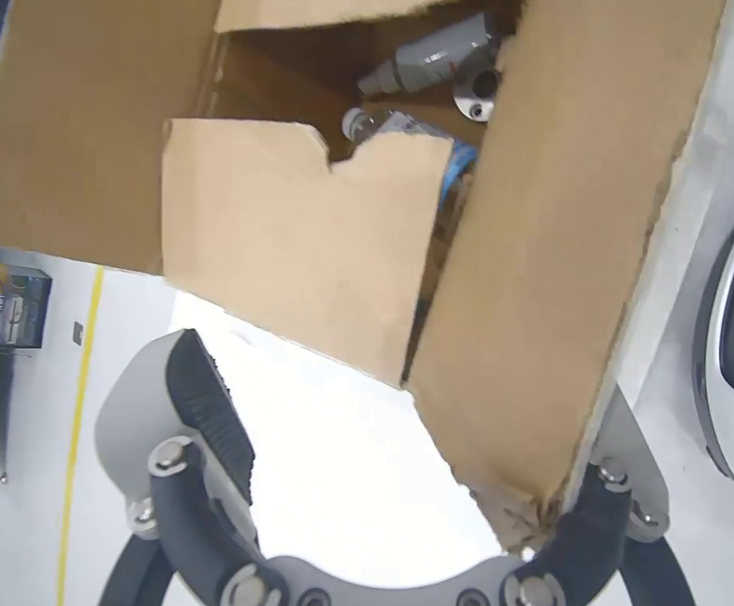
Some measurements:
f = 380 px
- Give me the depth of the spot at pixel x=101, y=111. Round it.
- About 0.27 m.
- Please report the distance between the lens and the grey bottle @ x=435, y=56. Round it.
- Estimated at 0.34 m.
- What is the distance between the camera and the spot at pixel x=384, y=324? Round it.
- Looks like 0.19 m.
